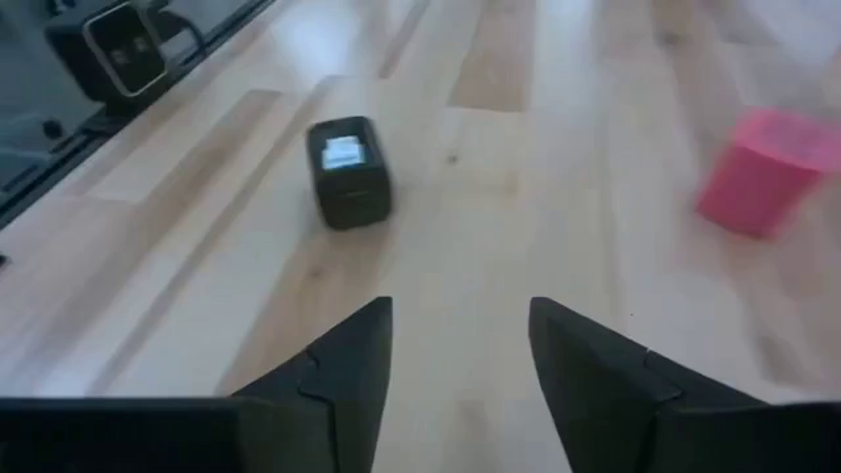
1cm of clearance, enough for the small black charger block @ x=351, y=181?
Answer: nope
